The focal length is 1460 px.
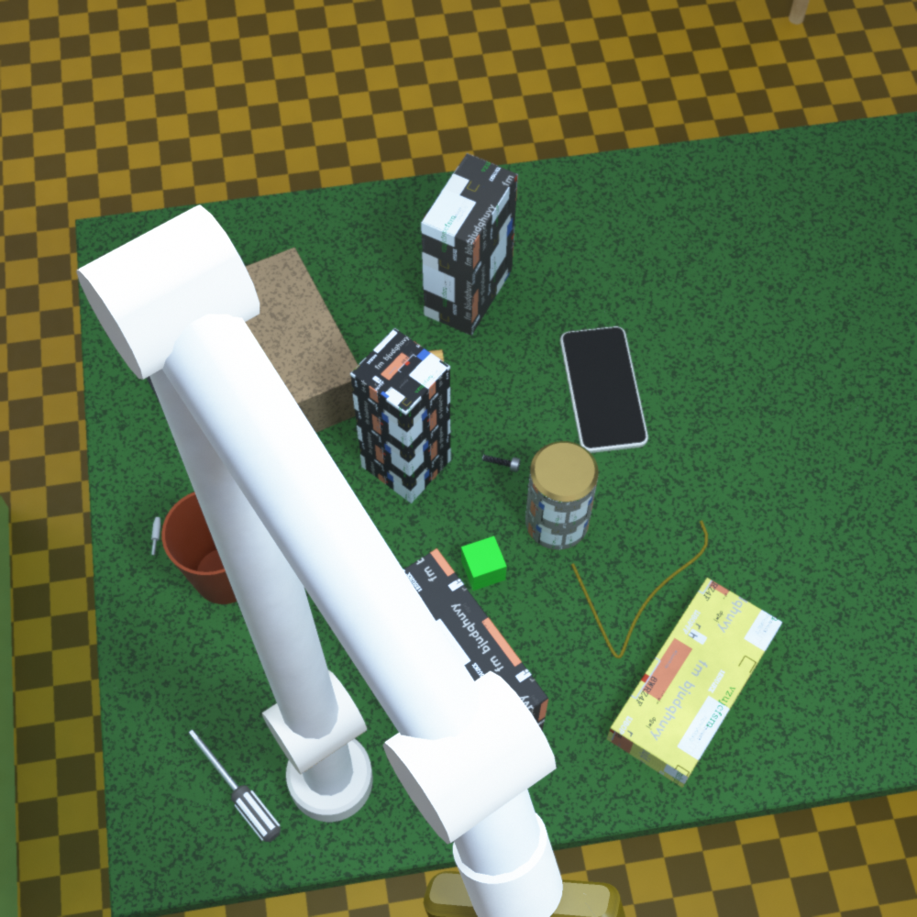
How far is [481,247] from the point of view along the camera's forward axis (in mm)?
1501

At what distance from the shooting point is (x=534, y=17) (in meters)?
2.79

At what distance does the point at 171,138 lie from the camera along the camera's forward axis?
265.4cm

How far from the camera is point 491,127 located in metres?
2.67

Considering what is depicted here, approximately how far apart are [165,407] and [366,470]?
2.546 feet

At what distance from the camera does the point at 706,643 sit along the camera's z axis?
1.41 m

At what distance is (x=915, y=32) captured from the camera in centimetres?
277.9

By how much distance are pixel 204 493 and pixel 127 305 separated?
7.53 inches

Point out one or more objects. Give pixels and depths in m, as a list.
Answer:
- cube (483, 563): 1.456 m

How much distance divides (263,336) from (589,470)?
1.250ft

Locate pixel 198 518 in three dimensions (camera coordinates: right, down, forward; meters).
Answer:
(-0.257, 0.059, 1.441)

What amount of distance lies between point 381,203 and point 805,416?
1.795 ft

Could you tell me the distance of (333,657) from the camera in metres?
1.45

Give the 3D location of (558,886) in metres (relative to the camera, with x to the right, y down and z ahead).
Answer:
(0.055, 0.236, 0.804)

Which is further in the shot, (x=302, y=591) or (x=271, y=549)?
(x=302, y=591)

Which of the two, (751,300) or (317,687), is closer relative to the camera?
(317,687)

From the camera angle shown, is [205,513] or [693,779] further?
[693,779]

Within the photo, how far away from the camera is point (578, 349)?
1.60m
